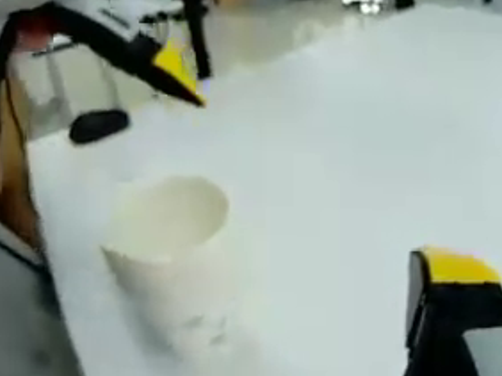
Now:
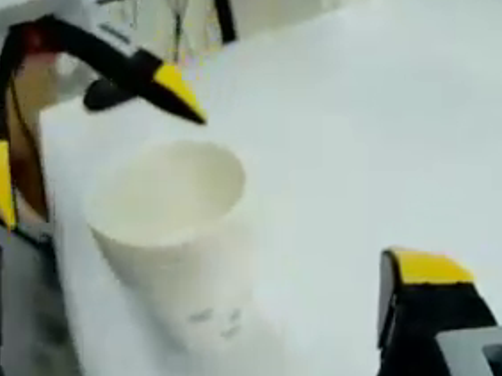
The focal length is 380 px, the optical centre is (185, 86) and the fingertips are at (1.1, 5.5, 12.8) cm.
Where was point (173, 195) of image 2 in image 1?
[169, 221]
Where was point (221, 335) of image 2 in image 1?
[211, 343]
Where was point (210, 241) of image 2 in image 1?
[204, 258]
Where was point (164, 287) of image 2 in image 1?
[160, 299]
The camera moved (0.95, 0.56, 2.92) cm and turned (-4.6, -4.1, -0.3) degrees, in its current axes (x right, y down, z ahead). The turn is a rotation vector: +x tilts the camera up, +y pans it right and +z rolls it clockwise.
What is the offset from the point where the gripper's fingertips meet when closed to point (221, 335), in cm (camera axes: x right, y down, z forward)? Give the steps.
Same point in image 1: (211, 343)
Lens distortion: too large to triangulate
Depth by eye ≈ 17.3 cm
Right of the camera ≈ 2.0 cm
Down from the camera ≈ 13.5 cm
From the fingertips = (right, down, depth) - fingertips = (2.0, 13.5, 17.3) - (1.1, 5.5, 12.8) = (0.9, 8.0, 4.5) cm
Between the fingers? no
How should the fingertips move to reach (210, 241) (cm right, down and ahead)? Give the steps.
Same point in image 1: (204, 258)
Lens distortion: too large to triangulate
Depth by eye ≈ 13.4 cm
Right of the camera ≈ 1.0 cm
Down from the camera ≈ 5.8 cm
From the fingertips = (right, down, depth) - fingertips = (1.0, 5.8, 13.4) - (1.1, 5.5, 12.8) = (-0.1, 0.3, 0.6) cm
Between the fingers? maybe
